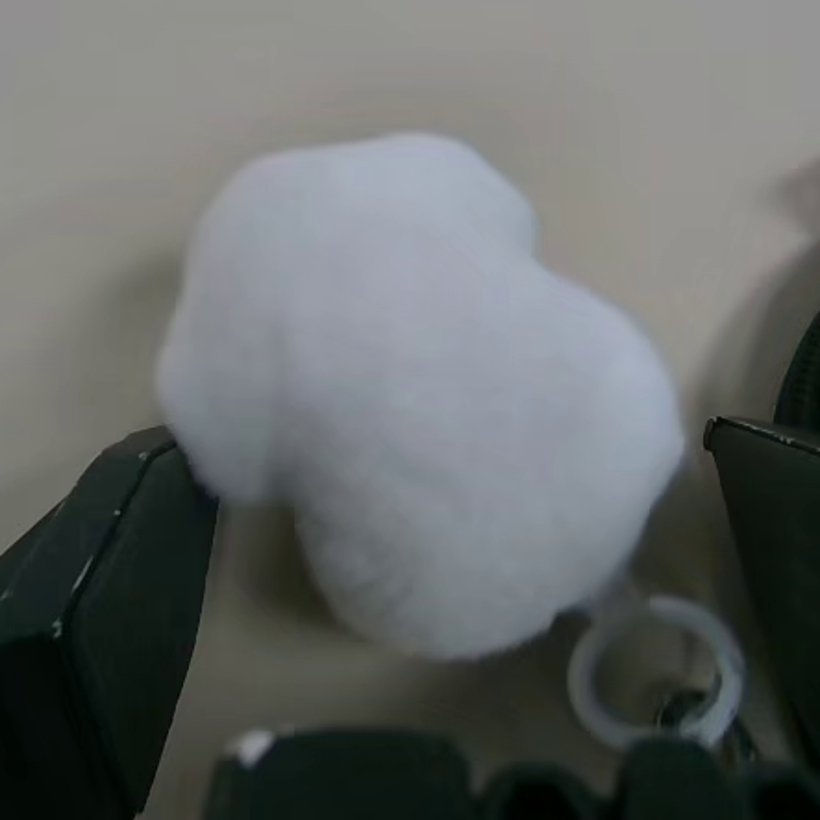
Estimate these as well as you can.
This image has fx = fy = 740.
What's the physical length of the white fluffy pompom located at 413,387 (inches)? 2.5 inches
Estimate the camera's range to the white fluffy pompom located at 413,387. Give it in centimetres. 7.5 centimetres
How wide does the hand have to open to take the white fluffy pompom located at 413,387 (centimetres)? 4.0 centimetres
